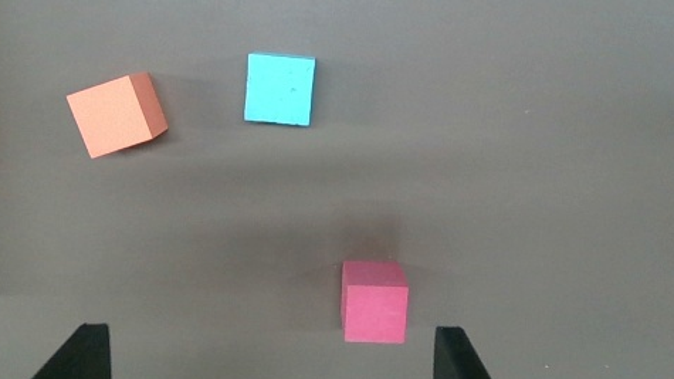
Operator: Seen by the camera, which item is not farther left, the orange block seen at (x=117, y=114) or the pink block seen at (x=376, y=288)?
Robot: The pink block
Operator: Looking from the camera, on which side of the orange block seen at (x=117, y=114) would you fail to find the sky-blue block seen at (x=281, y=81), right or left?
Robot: Left
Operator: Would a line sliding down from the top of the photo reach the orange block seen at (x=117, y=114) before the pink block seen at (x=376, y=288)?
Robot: Yes
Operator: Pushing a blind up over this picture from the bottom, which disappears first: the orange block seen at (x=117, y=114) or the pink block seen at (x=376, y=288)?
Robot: The pink block
